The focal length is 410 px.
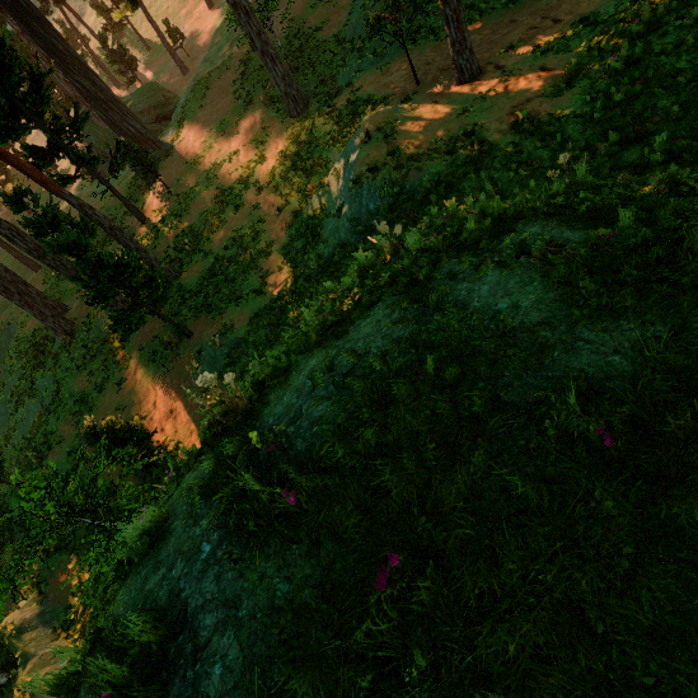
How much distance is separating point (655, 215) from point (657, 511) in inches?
129

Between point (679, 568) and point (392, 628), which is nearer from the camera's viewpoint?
point (679, 568)

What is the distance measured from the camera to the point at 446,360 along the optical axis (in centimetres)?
330

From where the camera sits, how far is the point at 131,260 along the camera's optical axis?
1498cm

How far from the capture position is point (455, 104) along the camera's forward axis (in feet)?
43.7

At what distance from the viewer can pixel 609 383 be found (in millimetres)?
2733

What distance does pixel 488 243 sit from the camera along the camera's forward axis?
17.1 ft

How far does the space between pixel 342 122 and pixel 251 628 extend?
65.7ft

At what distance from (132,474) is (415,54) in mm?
21029

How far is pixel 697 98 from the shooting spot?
8.33 m

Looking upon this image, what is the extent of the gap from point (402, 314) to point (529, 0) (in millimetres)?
17050

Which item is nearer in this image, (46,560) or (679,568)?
(679,568)

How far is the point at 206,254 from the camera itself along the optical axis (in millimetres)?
20439

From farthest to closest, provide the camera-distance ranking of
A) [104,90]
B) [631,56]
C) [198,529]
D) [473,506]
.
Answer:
[104,90] → [631,56] → [198,529] → [473,506]

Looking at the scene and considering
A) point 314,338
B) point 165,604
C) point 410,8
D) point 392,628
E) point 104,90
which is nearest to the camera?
point 392,628

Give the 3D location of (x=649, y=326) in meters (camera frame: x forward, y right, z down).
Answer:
(2.96, 2.12, -0.15)

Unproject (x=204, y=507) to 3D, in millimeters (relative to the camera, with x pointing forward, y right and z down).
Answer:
(3671, -1342, 1474)

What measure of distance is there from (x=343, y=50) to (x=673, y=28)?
18.2 meters

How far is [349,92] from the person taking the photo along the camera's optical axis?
19903 mm

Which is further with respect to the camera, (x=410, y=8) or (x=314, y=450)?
(x=410, y=8)

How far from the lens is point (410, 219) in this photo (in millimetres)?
12167

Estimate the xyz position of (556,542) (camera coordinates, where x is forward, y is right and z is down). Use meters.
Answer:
(2.17, 1.10, 1.03)

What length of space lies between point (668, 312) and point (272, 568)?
3357 millimetres
